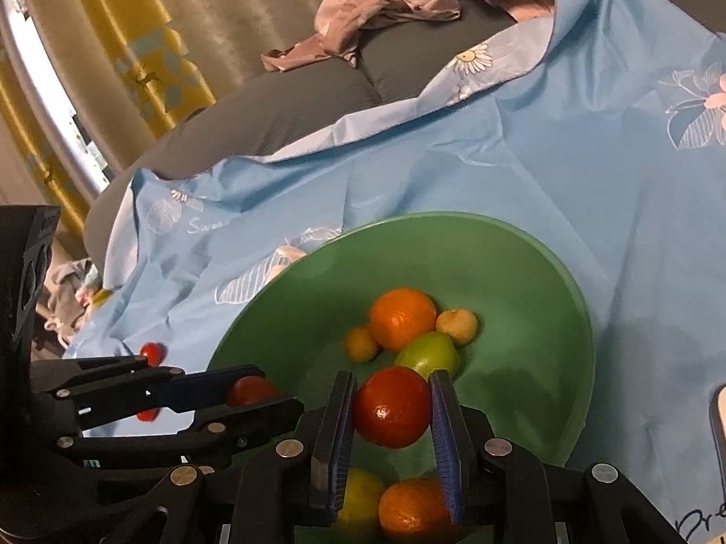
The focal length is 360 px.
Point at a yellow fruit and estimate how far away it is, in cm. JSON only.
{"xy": [459, 324], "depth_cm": 21.9}
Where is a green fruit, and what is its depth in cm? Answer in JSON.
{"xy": [430, 352], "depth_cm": 20.2}
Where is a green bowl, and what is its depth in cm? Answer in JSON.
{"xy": [527, 368], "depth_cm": 19.1}
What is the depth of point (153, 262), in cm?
55.4
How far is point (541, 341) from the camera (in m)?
0.184
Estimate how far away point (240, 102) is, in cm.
55.5
